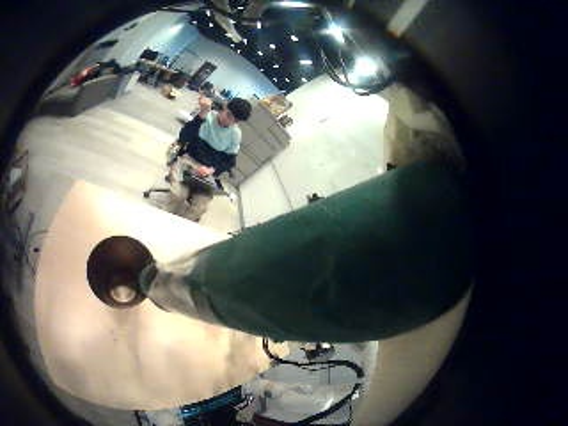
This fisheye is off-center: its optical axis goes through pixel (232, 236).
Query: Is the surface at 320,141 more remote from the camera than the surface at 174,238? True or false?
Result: True
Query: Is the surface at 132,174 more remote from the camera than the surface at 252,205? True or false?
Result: False
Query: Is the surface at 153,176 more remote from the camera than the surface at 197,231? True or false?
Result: True
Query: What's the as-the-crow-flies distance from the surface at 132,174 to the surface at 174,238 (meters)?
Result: 1.31 m
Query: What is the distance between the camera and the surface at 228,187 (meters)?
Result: 2.44 m
